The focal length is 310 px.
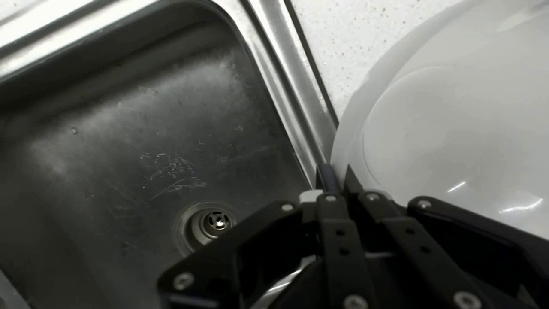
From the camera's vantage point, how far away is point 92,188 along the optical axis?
46.1 cm

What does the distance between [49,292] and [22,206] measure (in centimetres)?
11.7

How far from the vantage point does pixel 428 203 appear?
4.73 inches

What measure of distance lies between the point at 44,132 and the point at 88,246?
0.183 meters

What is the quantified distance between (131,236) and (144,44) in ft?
0.947

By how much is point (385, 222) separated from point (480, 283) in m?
0.031

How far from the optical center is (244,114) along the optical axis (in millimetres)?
431

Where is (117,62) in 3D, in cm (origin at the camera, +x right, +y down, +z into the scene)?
(-19.7, -11.6, 39.1)

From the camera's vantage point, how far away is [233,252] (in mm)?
97

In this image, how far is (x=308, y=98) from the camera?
29.9 centimetres

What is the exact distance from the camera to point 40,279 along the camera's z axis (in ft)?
1.306

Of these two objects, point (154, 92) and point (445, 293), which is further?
point (154, 92)

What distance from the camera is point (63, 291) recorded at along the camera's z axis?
0.428 m

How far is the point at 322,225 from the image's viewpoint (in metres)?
0.103

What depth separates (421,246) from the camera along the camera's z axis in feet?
0.302

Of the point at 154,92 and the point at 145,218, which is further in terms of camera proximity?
the point at 145,218

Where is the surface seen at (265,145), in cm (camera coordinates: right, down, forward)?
(-1.6, -1.4, 44.4)

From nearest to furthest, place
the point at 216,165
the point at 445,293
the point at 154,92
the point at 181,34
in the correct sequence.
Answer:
the point at 445,293 < the point at 181,34 < the point at 154,92 < the point at 216,165

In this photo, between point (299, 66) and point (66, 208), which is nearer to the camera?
point (299, 66)

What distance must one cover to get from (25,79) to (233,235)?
1.104 feet

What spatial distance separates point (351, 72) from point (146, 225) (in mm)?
378

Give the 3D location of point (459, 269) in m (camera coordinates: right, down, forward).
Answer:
(0.046, 0.029, 0.080)

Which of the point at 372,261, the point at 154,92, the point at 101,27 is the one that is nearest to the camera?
the point at 372,261
